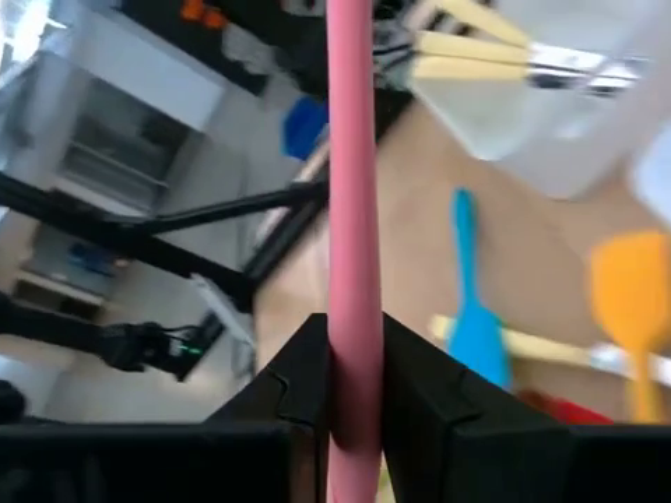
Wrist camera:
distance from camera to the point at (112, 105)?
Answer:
4.317 meters
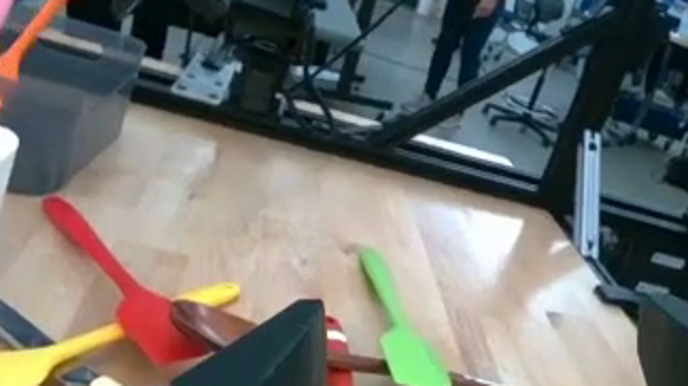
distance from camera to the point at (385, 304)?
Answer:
0.466 meters
